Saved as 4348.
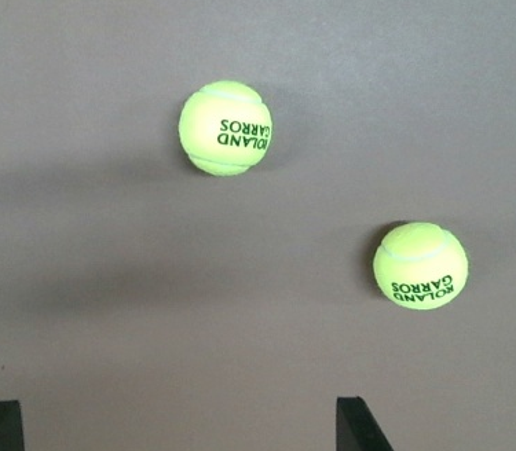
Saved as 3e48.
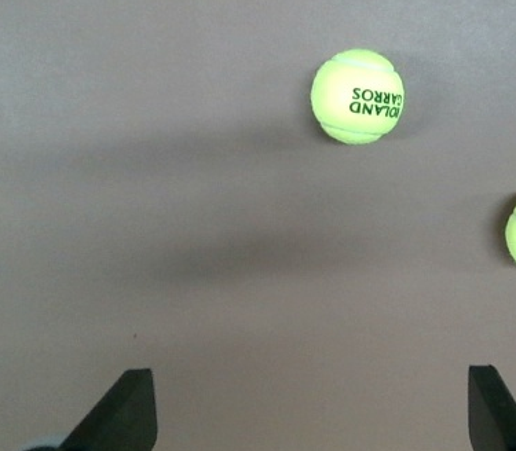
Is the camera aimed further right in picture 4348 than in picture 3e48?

yes

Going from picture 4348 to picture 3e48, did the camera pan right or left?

left

